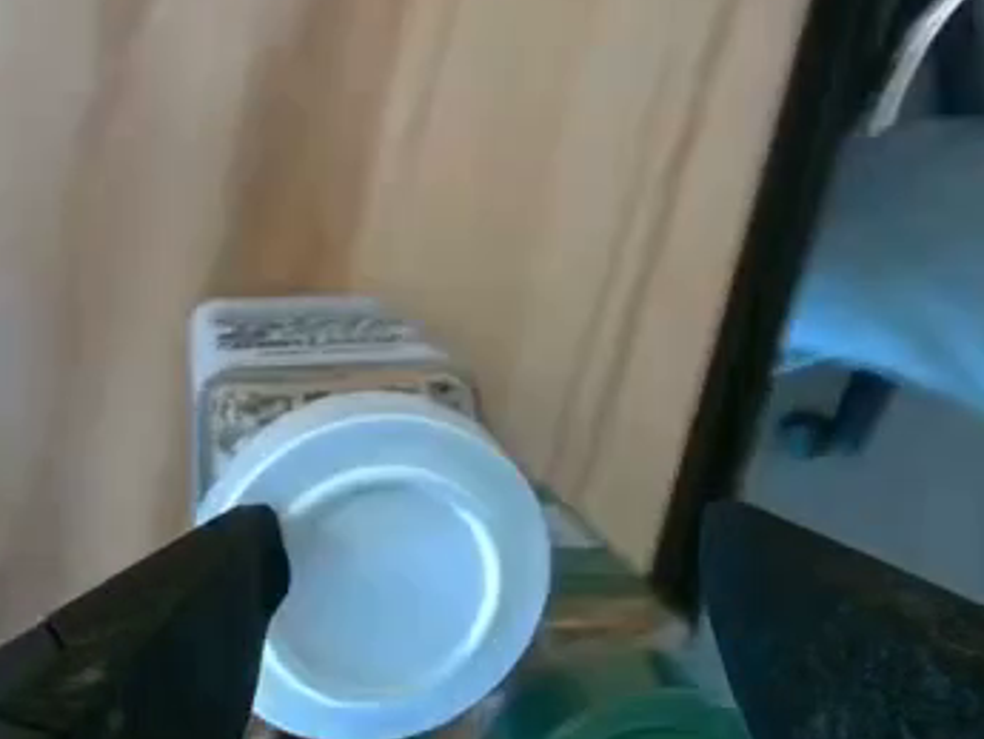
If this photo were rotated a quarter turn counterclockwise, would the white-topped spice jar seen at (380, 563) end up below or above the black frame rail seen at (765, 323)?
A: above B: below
B

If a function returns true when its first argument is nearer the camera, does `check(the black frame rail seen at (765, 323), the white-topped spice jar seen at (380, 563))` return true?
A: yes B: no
B

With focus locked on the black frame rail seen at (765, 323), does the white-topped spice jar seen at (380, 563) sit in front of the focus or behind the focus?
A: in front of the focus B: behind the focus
A

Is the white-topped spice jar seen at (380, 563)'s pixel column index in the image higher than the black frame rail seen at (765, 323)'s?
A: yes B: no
B

